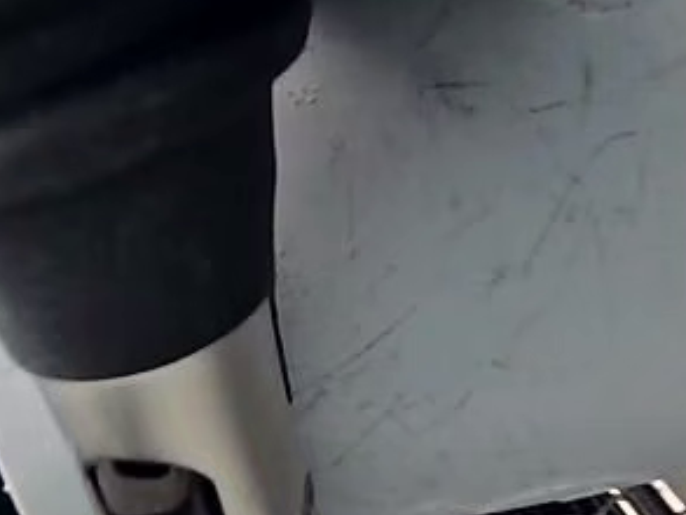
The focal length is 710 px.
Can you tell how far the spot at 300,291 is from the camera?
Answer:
Around 7.9 centimetres.
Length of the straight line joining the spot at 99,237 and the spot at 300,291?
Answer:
Just about 2.8 centimetres.
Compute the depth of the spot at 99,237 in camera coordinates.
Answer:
It's about 5.7 centimetres away.
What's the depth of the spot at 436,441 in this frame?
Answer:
That's 8.5 centimetres.
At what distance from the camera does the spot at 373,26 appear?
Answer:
The depth is 8.5 centimetres.
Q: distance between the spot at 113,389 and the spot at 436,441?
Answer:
3.8 centimetres or so.
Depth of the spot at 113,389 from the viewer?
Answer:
Roughly 6.6 centimetres from the viewpoint.
